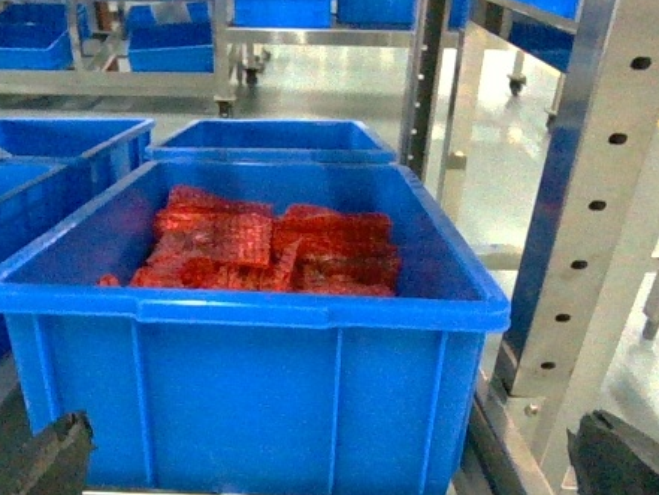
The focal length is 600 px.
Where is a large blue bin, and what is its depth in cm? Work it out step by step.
Position in the image: (214, 392)
Endpoints: (7, 324), (485, 333)
Size in the image = sqrt((485 - 7)**2 + (333 - 324)**2) = 478 px
Real size ~ 31.6 cm
Depth = focal length * real size / size in the image = 600 * 31.6 / 478 = 39.7 cm
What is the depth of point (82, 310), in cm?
38.5
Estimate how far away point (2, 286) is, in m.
0.39
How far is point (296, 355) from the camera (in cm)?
39.4
